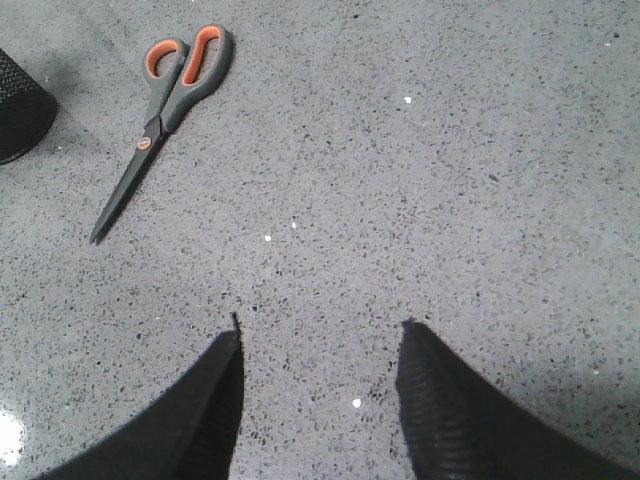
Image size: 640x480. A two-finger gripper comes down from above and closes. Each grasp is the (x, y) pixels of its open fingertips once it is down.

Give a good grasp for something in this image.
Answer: [[135, 131], [195, 122]]

